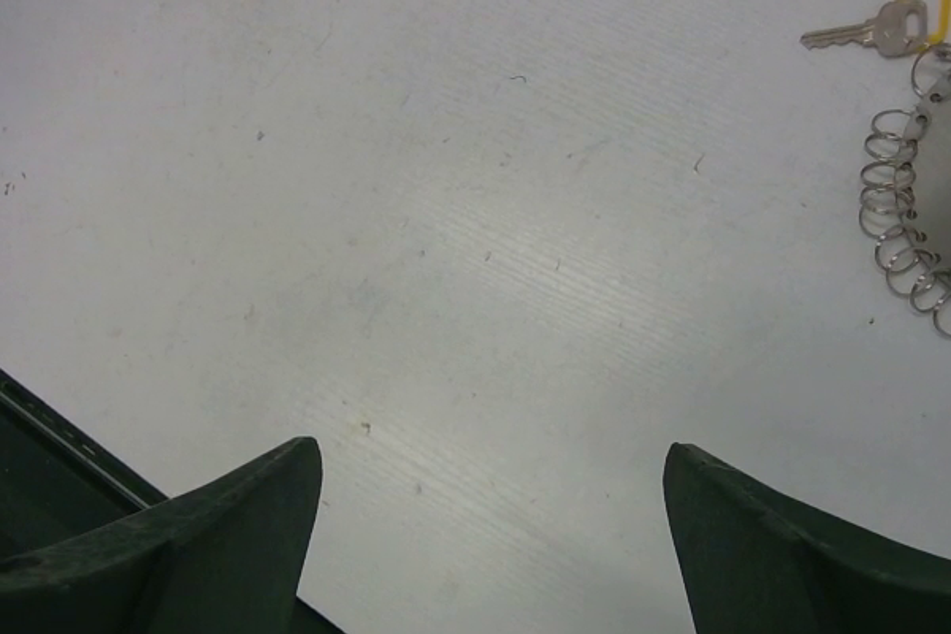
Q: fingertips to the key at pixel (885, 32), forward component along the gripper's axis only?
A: About 23.2 centimetres along the axis.
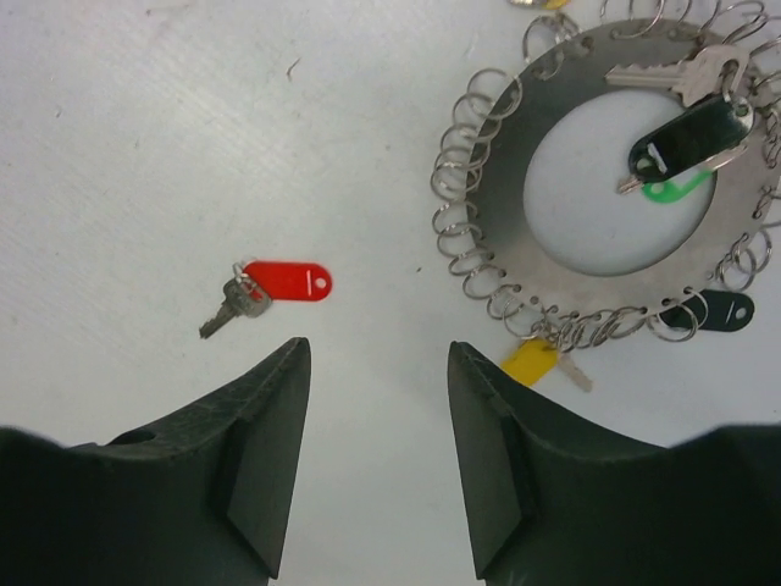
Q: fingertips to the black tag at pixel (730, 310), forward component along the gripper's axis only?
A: About 6.7 centimetres along the axis.
